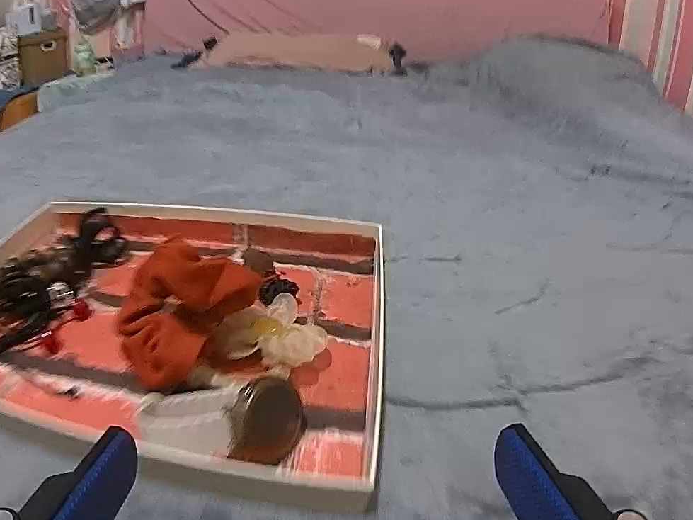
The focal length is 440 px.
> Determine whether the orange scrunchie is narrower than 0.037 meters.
No
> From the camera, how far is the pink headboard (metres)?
Approx. 1.355 meters
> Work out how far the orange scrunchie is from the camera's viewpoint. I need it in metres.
Approx. 0.224 meters
